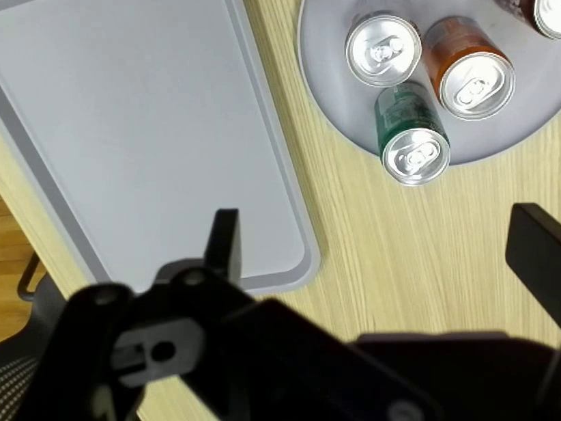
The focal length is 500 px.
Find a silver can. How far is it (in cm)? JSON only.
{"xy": [383, 42], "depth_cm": 36.7}
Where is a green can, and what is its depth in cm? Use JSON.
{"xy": [411, 134], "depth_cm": 40.0}
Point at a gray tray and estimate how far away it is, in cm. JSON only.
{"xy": [104, 46], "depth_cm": 49.8}
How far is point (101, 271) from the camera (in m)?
0.65
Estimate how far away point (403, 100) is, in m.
0.44
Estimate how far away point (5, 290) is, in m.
1.75
